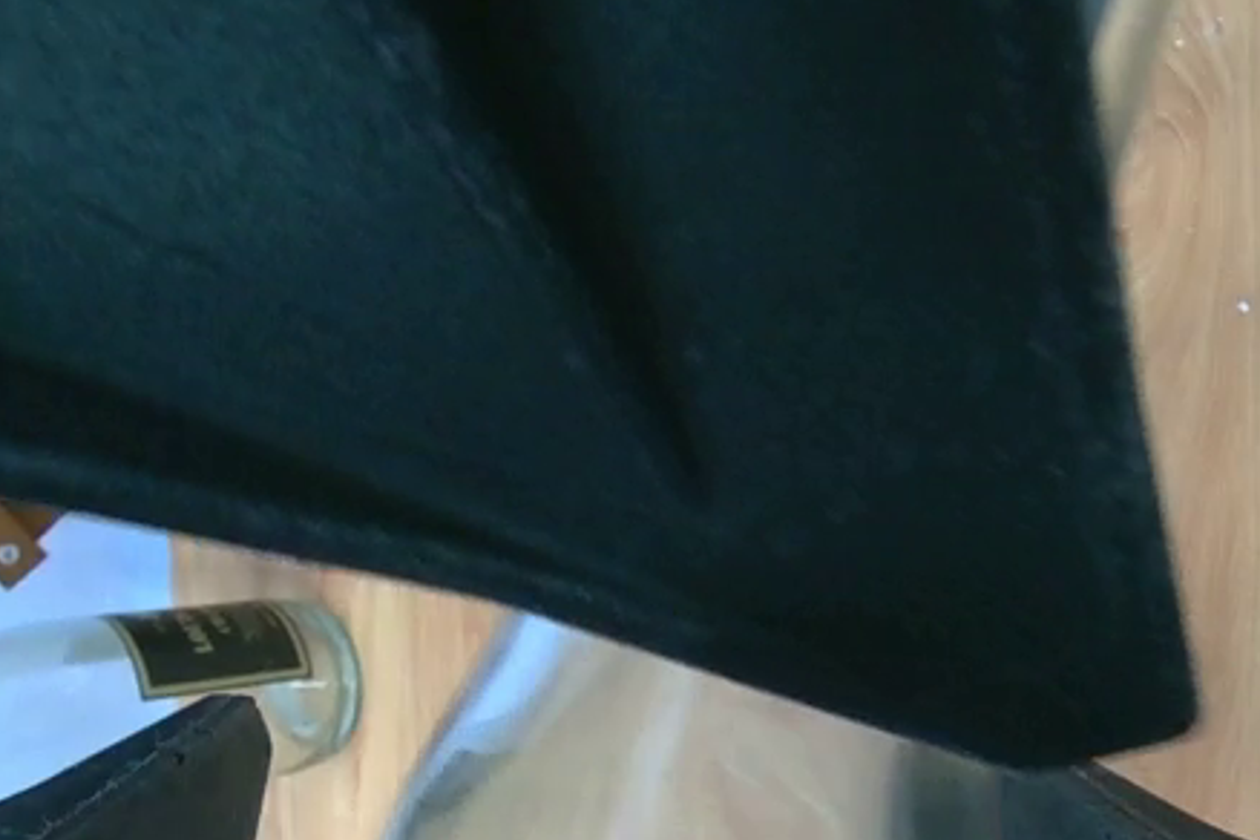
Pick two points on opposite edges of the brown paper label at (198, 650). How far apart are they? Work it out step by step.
True span: about 7.6 cm
Edge pixels: (129, 658), (303, 639)
Span in the image = sqrt((303 - 129)^2 + (658 - 639)^2) = 175 px
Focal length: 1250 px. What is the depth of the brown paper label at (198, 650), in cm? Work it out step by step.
Distance = focal length * true span / span in the image = 1250 * 7.6 / 175 = 54.3 cm
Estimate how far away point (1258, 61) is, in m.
0.30
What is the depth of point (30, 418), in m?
0.06
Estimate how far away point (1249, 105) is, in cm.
30.6
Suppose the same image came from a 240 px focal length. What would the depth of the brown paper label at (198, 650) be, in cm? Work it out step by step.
Distance = focal length * true span / span in the image = 240 * 7.6 / 175 = 10.4 cm
